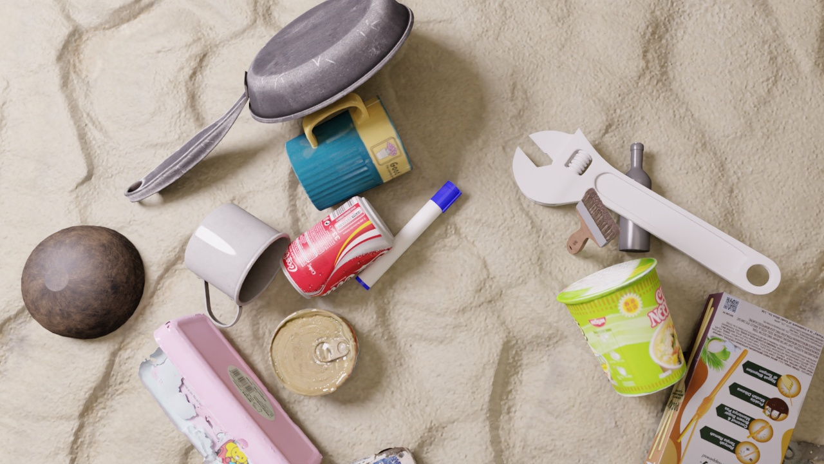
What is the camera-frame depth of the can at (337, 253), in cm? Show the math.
Edge pixels: (290, 283), (380, 218)
Physical size across the view: about 11.2 cm
Size in the image = sqrt((380 - 290)^2 + (283 - 218)^2) = 111 px
Focal length: about 590 px
Depth = focal length * physical size / size in the image = 590 * 11.2 / 111 = 59.5 cm
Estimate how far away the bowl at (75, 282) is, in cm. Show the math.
Edge pixels: (21, 280), (145, 280)
Physical size across the view: about 12.7 cm
Size in the image = 145 - 21 = 124 px
Depth = focal length * physical size / size in the image = 590 * 12.7 / 124 = 60.4 cm
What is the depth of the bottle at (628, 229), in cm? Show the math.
Edge pixels: (636, 142), (635, 252)
Physical size across the view: about 11.4 cm
Size in the image = sqrt((636 - 635)^2 + (252 - 142)^2) = 110 px
Depth = focal length * physical size / size in the image = 590 * 11.4 / 110 = 61.1 cm
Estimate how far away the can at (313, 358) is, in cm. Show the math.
Edge pixels: (268, 352), (357, 352)
Physical size across the view: about 9.0 cm
Size in the image = 357 - 268 = 89 px
Depth = focal length * physical size / size in the image = 590 * 9.0 / 89 = 59.7 cm
